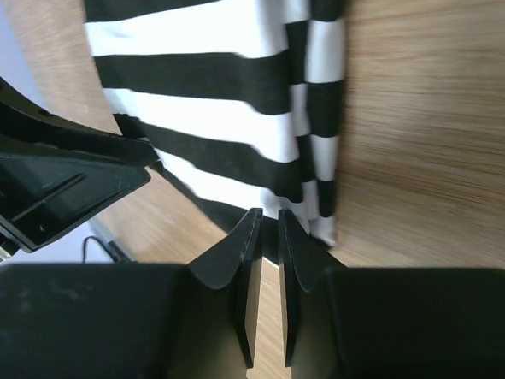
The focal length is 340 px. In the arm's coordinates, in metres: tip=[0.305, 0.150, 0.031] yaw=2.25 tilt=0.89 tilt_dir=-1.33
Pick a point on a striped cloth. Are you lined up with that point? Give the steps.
Striped cloth: at (219, 63)
Where the gripper would land if lowered straight down: (271, 213)
Gap right in the image ≈ -0.030 m
Gap up in the image ≈ 0.060 m
Image right, in the arm's axes = (cos(yaw), sin(yaw)) = (cos(2.25), sin(2.25)) = (-0.628, 0.778)
Image up, in the arm's axes = (-sin(yaw), cos(yaw)) = (-0.778, -0.628)
Move = gap right × image right + gap up × image up = -0.030 × (-0.628, 0.778) + 0.060 × (-0.778, -0.628) = (-0.028, -0.061) m
Target = tip + move = (0.305, 0.150) + (-0.028, -0.061) = (0.277, 0.089) m
Length of the move = √((-0.028)² + (-0.061)²) = 0.067 m
Lined up (within 0.02 m)? 0.067 ≥ 0.02, so no
